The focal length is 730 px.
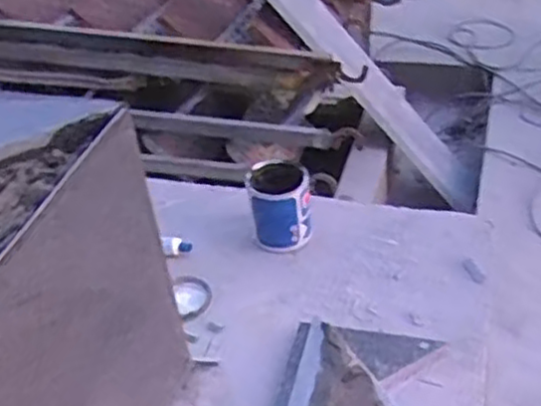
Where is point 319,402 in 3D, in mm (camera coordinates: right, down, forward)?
(64, 257, 938)

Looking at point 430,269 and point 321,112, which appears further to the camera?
point 321,112

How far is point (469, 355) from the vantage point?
1026 mm

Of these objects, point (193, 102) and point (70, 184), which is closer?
point (70, 184)

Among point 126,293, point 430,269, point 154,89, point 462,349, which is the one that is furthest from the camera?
point 154,89

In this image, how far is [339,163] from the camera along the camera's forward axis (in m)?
2.309

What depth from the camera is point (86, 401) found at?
29.90 inches

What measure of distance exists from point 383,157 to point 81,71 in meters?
1.121

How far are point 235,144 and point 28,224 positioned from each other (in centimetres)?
177.9

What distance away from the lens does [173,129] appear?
2465mm

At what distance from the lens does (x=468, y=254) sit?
1186 millimetres

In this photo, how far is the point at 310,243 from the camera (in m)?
1.230

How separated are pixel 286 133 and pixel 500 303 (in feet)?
2.785

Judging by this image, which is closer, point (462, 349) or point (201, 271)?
point (462, 349)

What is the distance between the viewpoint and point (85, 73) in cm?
261.3

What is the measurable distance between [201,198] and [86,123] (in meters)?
0.663

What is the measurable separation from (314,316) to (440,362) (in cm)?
19.4

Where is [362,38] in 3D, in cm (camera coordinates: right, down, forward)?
(34.6, -61.9, 273.2)

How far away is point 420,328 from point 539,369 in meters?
0.766

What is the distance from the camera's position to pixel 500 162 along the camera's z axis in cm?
244.5

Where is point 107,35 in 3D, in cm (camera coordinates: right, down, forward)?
(-55.9, -57.6, 250.8)

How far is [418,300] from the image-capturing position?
3.667ft

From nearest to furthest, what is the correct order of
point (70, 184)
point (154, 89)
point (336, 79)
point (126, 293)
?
point (70, 184) < point (126, 293) < point (336, 79) < point (154, 89)
